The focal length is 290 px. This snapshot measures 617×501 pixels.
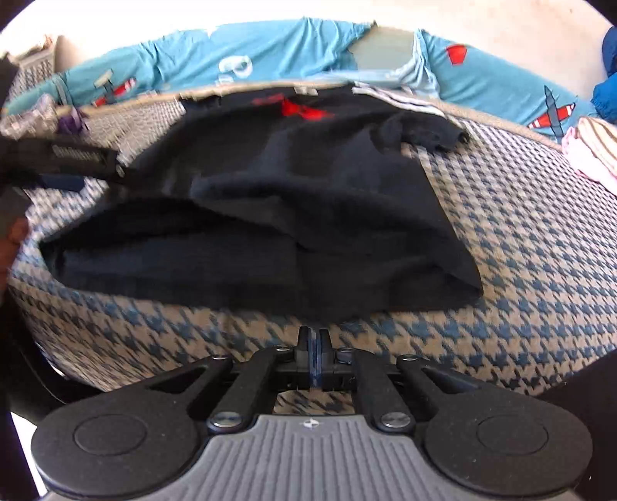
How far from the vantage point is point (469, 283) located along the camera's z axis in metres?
0.189

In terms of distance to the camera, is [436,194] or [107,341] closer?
[107,341]

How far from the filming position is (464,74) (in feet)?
1.491

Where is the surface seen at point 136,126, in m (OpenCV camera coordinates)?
(-0.334, -0.273, 0.433)

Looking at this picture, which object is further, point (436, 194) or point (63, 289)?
point (436, 194)

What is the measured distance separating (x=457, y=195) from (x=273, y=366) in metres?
0.293

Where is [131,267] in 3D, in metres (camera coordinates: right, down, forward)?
(-0.147, -0.001, 0.204)

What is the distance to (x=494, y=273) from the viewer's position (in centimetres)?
21.2

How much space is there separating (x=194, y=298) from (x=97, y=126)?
0.588m

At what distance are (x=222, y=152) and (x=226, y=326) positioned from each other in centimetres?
22.2

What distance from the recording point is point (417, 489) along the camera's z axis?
0.121 feet

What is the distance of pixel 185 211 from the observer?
21.5cm

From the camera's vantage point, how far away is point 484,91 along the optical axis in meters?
0.466

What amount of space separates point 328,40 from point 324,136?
317 millimetres

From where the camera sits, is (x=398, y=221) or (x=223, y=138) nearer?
(x=398, y=221)

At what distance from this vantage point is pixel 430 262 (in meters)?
0.206

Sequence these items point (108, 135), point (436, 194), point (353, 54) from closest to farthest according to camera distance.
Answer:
point (436, 194), point (108, 135), point (353, 54)

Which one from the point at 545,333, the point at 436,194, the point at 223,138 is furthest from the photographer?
the point at 223,138

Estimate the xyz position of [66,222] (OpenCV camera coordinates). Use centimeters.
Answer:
(-29.4, -5.4, 25.1)

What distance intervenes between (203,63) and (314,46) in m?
0.251

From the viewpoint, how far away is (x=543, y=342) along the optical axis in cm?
17.5

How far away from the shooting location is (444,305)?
19.5 centimetres

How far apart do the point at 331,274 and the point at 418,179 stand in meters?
0.149
